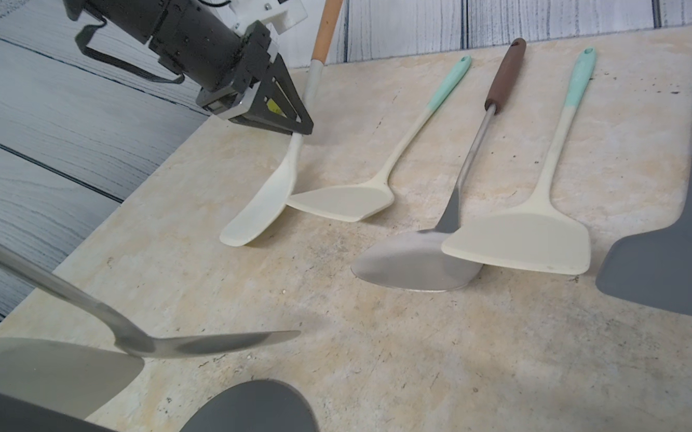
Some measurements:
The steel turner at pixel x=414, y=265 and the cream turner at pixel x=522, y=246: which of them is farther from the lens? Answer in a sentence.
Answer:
That would be the steel turner.
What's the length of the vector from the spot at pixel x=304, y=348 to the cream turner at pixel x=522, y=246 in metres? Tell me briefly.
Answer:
Around 0.184 metres, point to point.
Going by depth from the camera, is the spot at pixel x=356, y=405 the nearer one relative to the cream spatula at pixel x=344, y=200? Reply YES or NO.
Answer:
YES
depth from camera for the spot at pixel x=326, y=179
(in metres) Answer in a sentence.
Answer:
Its depth is about 0.424 metres.
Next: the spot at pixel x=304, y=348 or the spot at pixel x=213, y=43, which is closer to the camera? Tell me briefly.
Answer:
Looks like the spot at pixel x=304, y=348.
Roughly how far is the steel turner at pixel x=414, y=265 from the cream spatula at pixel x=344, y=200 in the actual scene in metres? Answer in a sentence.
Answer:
It comes to 0.105 metres.
